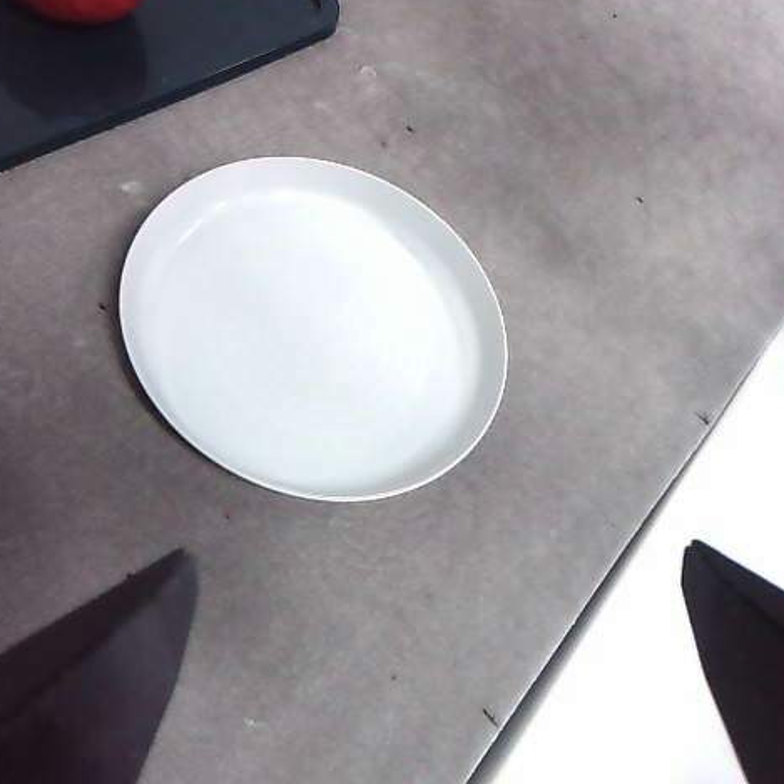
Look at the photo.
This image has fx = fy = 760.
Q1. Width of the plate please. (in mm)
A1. 187 millimeters.

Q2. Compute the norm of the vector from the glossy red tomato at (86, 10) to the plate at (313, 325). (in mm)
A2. 193 millimeters.

